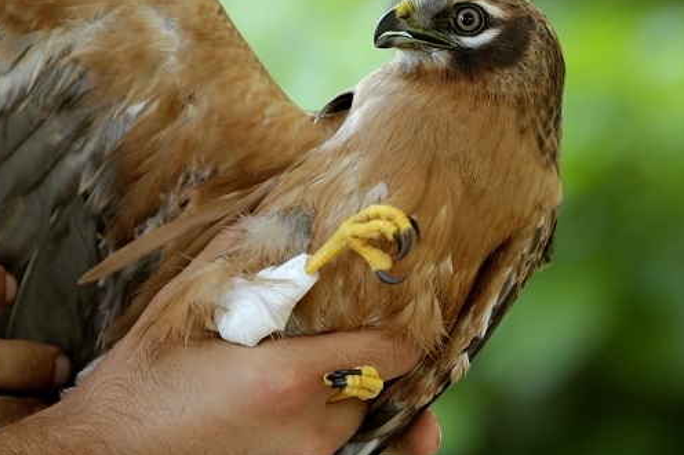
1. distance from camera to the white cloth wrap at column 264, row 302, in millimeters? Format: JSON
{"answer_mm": 528}
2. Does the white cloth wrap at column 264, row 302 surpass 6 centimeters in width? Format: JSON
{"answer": false}
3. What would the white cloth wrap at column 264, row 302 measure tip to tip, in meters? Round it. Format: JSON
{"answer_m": 0.04}
